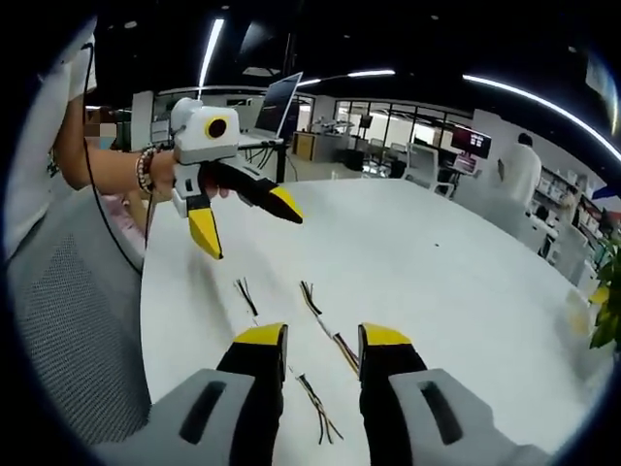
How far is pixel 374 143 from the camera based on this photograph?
5.047 metres

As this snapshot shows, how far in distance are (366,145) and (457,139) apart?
2802mm

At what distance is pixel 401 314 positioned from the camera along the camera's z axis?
259 millimetres

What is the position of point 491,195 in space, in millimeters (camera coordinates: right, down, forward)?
(946, -224, 808)

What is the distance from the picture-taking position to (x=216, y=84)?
407.5 cm

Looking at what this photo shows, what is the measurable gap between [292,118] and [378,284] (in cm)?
596.5

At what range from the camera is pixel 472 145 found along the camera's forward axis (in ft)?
7.232

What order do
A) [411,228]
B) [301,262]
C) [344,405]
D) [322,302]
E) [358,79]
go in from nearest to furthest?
[344,405]
[322,302]
[301,262]
[411,228]
[358,79]

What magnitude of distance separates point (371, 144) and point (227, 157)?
5.436 m

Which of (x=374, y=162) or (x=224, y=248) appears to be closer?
(x=224, y=248)

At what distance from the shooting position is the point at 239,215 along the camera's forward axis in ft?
1.496

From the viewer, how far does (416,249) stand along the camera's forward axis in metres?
0.418

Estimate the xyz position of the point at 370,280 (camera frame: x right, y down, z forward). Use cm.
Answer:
(8.3, 7.0, 31.8)

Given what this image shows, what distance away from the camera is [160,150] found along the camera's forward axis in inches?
7.93

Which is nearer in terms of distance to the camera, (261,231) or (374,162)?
(261,231)

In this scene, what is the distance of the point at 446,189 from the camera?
194.5 centimetres

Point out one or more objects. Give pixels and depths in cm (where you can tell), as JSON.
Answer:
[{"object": "cable", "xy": [325, 320]}, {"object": "monitor", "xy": [277, 102], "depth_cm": 63.2}]

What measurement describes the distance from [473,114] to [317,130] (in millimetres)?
4153
